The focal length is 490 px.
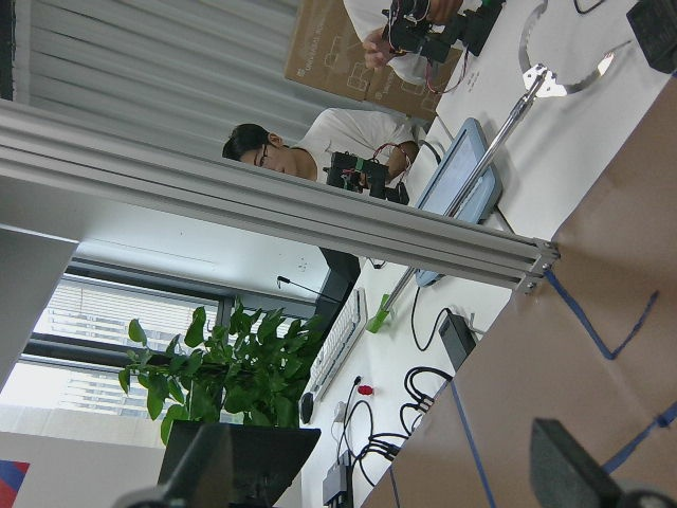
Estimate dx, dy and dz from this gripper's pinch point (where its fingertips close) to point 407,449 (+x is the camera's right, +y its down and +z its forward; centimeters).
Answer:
(10.0, 26.8, 65.9)

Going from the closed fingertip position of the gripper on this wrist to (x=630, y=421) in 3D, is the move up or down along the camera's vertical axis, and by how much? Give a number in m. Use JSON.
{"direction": "down", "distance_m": 0.093}

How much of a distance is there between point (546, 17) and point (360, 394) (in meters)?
0.933

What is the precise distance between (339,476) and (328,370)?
1.113 ft

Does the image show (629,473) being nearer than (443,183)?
Yes

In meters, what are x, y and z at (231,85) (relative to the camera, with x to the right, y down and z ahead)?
(-0.722, -1.113, 3.244)

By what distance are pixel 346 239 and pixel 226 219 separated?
0.412 feet

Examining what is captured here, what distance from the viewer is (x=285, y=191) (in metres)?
0.484

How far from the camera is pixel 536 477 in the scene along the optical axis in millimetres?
140

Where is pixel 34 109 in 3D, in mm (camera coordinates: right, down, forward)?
(-270, -127, 432)

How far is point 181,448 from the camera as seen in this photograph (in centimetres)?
104.3

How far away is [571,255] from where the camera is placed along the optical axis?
550mm

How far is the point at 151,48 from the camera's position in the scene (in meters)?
3.072

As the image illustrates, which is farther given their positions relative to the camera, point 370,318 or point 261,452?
point 370,318

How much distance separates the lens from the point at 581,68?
72.0 cm

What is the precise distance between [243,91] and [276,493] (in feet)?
8.811

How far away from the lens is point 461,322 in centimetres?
86.0

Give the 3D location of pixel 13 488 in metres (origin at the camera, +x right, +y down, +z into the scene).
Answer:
(-1.506, 1.078, 2.239)

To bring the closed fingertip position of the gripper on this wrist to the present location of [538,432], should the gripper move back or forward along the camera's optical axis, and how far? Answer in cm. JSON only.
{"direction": "back", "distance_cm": 2.3}

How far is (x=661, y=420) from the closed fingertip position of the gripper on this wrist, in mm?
371

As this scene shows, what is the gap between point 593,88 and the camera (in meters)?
0.686

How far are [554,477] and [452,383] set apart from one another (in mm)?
624

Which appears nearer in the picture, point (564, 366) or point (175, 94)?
point (564, 366)

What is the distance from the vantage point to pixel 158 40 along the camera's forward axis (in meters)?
3.057

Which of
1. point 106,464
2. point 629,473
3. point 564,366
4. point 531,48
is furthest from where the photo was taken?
point 106,464

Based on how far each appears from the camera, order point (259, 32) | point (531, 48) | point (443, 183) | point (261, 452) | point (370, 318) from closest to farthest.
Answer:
point (531, 48), point (443, 183), point (261, 452), point (370, 318), point (259, 32)

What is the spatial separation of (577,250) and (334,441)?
3.333 feet
